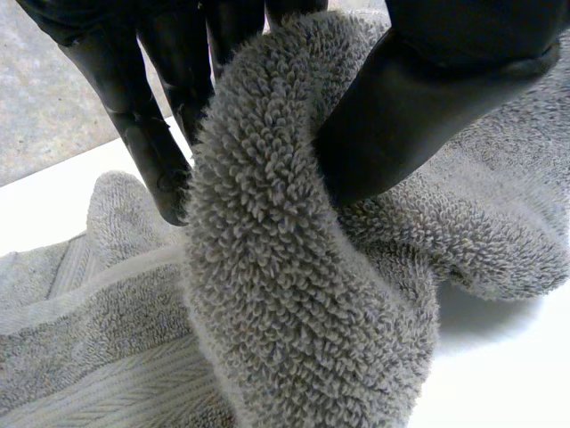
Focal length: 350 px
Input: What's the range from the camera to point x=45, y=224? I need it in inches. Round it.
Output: around 15 in
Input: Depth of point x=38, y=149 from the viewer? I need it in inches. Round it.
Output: around 21 in
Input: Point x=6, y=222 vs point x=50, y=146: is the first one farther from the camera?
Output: no
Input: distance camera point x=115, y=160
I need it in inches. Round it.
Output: around 20 in
